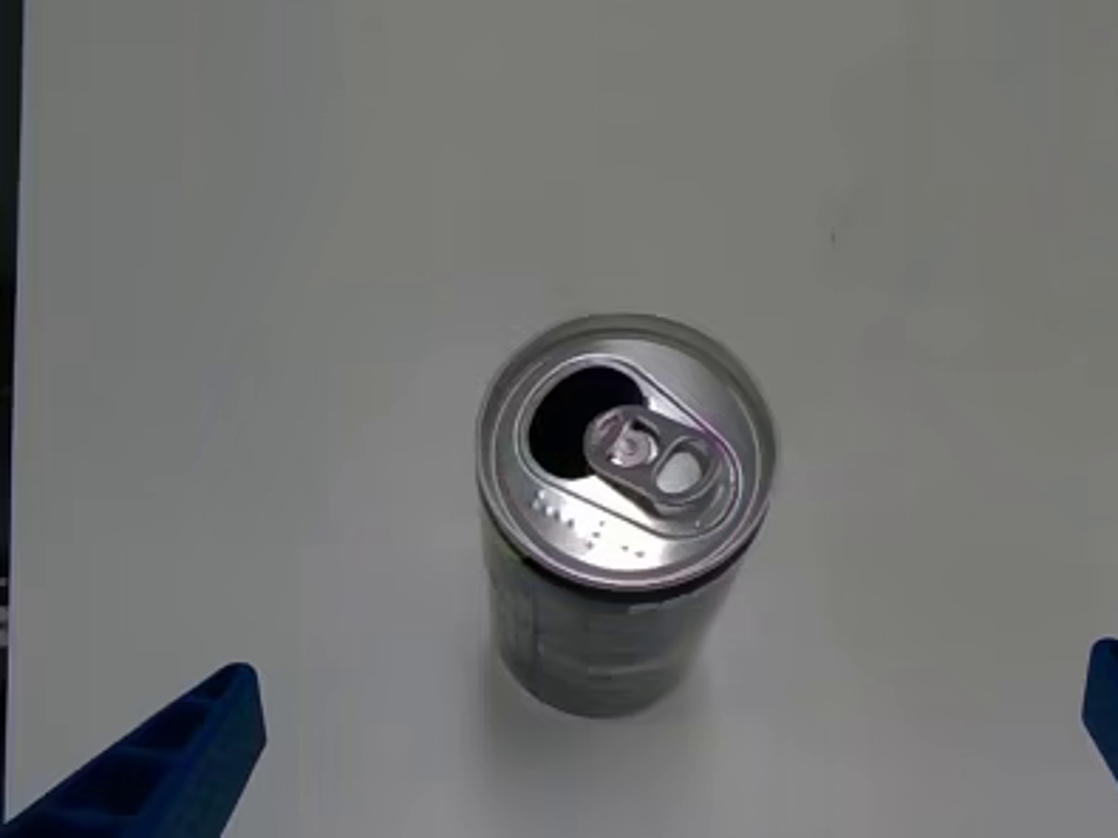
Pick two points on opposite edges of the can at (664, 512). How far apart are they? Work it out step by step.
Physical size ≈ 4.8 cm
Opposite edges: (481, 522), (766, 507)
Apparent size = √((766 - 481)² + (522 - 507)²) = 285 px
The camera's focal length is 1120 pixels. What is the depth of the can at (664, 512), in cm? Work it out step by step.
Depth = focal length · physical size / apparent size = 1120 · 4.8 / 285 = 18.9 cm
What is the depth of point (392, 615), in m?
0.27
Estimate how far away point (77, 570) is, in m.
0.26
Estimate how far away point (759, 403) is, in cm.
19.8
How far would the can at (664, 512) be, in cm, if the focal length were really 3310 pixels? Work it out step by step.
Depth = focal length · physical size / apparent size = 3310 · 4.8 / 285 = 55.7 cm
